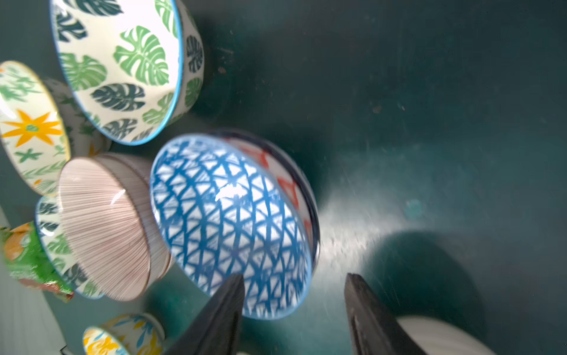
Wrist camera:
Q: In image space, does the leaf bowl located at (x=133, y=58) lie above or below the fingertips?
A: Above
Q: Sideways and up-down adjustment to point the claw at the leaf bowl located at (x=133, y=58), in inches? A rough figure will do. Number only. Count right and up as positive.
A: [-5, 4]
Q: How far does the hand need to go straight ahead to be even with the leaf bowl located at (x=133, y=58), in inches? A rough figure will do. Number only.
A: 5
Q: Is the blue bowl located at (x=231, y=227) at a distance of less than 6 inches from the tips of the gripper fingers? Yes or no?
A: Yes
